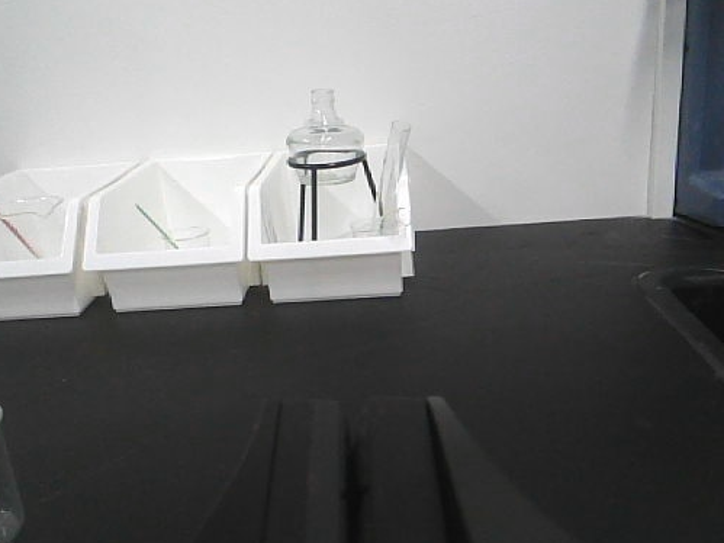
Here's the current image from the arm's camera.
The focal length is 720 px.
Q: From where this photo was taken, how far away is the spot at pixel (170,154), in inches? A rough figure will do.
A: About 34 in
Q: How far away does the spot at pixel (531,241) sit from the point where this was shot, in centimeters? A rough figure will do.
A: About 81 cm
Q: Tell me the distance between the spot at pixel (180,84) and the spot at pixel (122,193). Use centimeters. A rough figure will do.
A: About 17 cm
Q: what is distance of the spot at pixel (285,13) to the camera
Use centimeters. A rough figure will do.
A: About 80 cm
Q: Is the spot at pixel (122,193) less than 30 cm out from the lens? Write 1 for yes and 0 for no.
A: 0
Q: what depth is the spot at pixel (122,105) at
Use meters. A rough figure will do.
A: About 0.84 m
